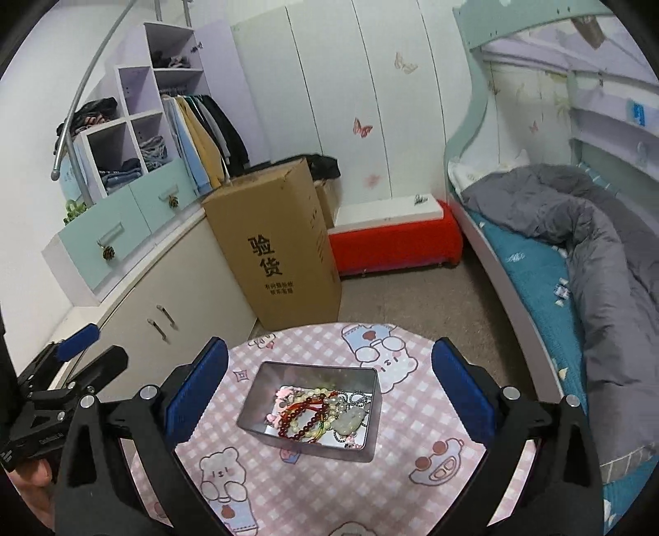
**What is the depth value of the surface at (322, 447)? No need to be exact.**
About 19 centimeters from the camera.

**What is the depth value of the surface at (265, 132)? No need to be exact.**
About 142 centimeters from the camera.

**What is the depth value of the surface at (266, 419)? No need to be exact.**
About 28 centimeters from the camera.

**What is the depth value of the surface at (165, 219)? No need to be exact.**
About 93 centimeters from the camera.

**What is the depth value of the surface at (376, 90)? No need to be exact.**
About 120 centimeters from the camera.

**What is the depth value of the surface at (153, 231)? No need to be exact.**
About 85 centimeters from the camera.

